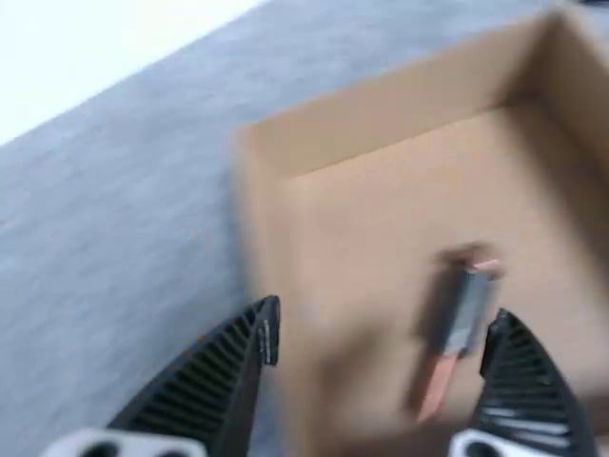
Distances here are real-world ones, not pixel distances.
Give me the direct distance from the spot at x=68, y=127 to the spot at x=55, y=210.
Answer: 7.3 cm
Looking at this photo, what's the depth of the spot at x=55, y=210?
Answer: 29.2 cm
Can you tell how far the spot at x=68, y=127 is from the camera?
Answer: 32.5 cm
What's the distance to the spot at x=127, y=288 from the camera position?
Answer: 24.5 cm
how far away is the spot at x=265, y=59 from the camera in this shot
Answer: 29.1 cm
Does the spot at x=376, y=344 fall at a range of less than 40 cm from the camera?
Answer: yes
